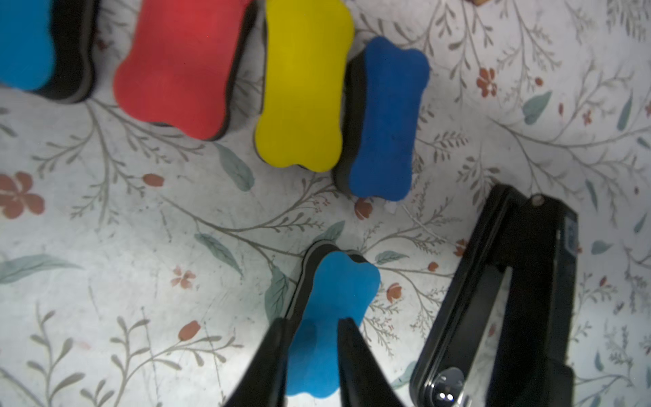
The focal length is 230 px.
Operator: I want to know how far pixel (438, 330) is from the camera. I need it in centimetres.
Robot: Looks like 15.8cm.
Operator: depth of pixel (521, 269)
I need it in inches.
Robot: Maybe 5.4in.
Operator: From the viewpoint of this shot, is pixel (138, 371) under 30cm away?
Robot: yes
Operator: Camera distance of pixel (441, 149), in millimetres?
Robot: About 148mm from the camera.
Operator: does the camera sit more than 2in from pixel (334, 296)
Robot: yes
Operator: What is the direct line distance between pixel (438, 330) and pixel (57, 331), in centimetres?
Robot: Just about 20.8cm.
